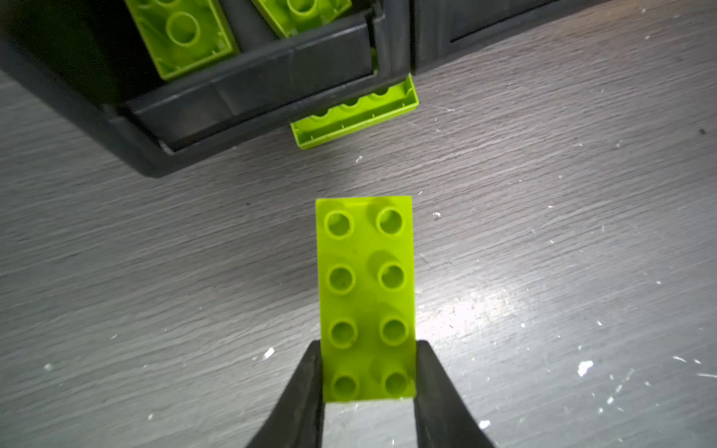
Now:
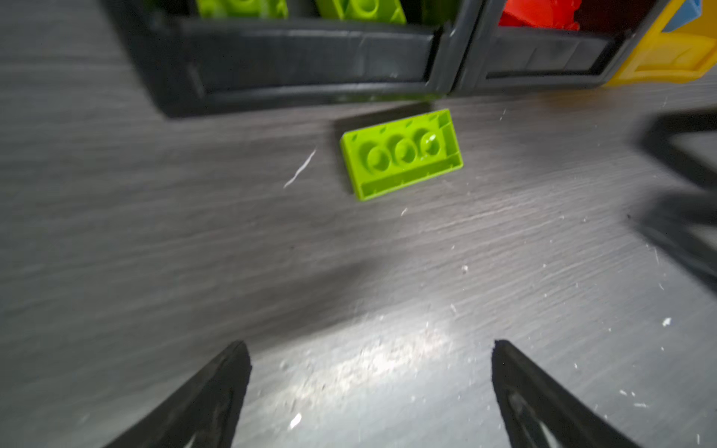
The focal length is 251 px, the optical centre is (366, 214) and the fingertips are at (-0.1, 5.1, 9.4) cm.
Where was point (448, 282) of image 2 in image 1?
[416, 230]
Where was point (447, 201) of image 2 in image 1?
[411, 142]
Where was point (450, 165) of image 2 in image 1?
[402, 103]
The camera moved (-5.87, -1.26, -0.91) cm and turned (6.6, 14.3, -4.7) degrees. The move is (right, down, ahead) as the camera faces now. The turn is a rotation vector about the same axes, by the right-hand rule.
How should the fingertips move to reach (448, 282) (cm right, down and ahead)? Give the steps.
Same point in image 1: (416, 230)
Lens distortion: small
Without the rotation = (416, 230) rotated by (-6.6, -14.3, 4.7) degrees = (350, 260)
Disparity in x = 350 - 448 = -98 px
Pixels from centre = 350 - 366 = -16 px
Depth = (focal length · move right - pixels from centre · move ahead) / disparity = (251 · (-5.87) - (-16) · (-0.91)) / (-98) = (-1473.37 - 14.56) / (-98) = -1487.93 / (-98) = 15.2 cm
Right of the camera ≈ 4.9 cm
Down from the camera ≈ 3.8 cm
From the fingertips = (right, down, depth) - fingertips = (4.9, 3.8, 15.2) - (-0.1, 5.1, 9.4) = (5.0, -1.3, 5.8) cm
Would closing now pinch that exact spot? no
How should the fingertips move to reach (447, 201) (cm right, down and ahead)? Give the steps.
Same point in image 1: (411, 142)
Lens distortion: small
Without the rotation = (411, 142) rotated by (-6.6, -14.3, 4.7) degrees = (352, 175)
Disparity in x = 352 - 447 = -95 px
Pixels from centre = 352 - 366 = -14 px
Depth = (focal length · move right - pixels from centre · move ahead) / disparity = (251 · (-5.87) - (-14) · (-0.91)) / (-95) = (-1473.37 - 12.74) / (-95) = -1486.11 / (-95) = 15.6 cm
Right of the camera = (x - centre x) · depth / focal length = (447 - 366) · 15.6 / 251 = 5.0 cm
Down from the camera = (y - centre y) · depth / focal length = (201 - 214) · 15.6 / 251 = -0.8 cm
From the fingertips = (right, down, depth) - fingertips = (5.0, -0.8, 15.6) - (-0.1, 5.1, 9.4) = (5.1, -5.9, 6.2) cm
Would closing now pinch that exact spot? no
